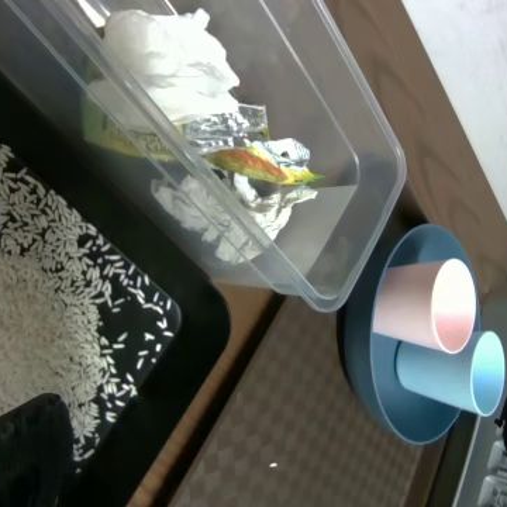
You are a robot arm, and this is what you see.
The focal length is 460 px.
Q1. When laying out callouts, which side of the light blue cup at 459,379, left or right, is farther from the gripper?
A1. right

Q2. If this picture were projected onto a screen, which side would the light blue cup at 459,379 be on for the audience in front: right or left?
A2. right

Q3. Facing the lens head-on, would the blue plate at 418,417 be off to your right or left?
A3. left

